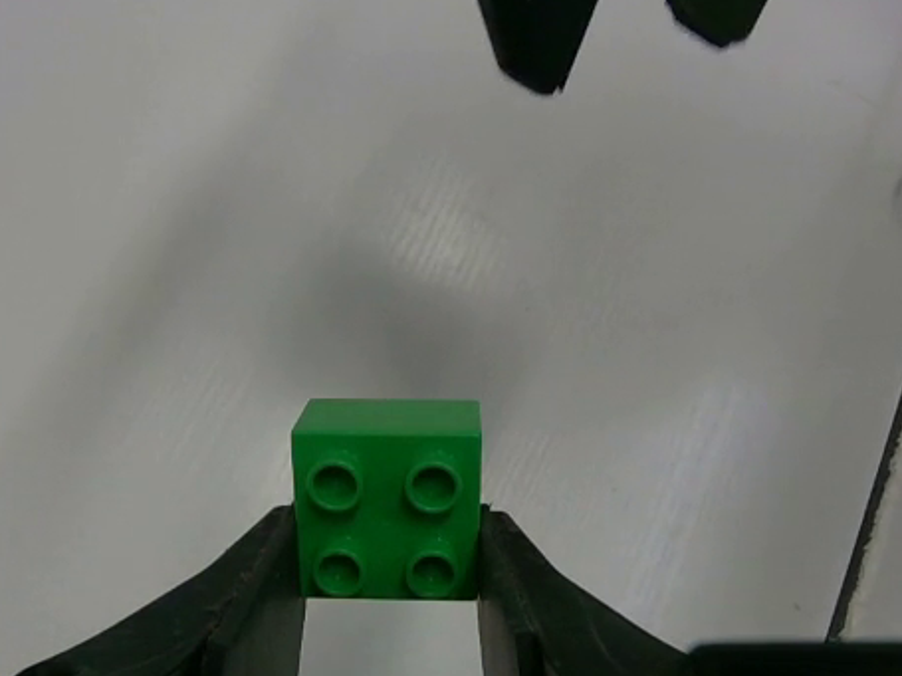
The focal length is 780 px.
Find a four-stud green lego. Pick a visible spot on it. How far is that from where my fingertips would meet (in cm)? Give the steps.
Where the fingertips would meet: pixel (390, 527), depth ≈ 14.9 cm
Four-stud green lego: pixel (391, 498), depth ≈ 12.9 cm
Forward = object depth - fingertip depth = 12.9 - 14.9 = -2.0 cm
Right of the fingertips ≈ 0.1 cm
Down from the fingertips ≈ -0.7 cm
Distance = sqrt(forward^2 + right^2 + down^2) = sqrt((-2.0)^2 + 0.1^2 + (-0.7)^2) = 2.1 cm
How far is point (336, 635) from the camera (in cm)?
34.6
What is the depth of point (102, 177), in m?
0.375
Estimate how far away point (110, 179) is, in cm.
37.6
